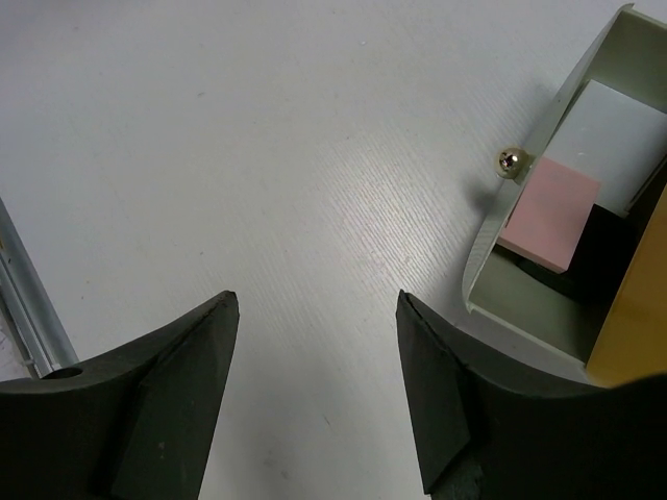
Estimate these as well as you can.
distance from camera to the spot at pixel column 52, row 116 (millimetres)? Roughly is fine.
Roughly 371 millimeters from the viewpoint.
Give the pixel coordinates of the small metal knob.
column 510, row 160
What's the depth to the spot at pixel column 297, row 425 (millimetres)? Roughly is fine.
Close to 322 millimeters.
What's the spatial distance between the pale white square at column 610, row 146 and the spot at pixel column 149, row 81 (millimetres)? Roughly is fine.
Around 384 millimeters.
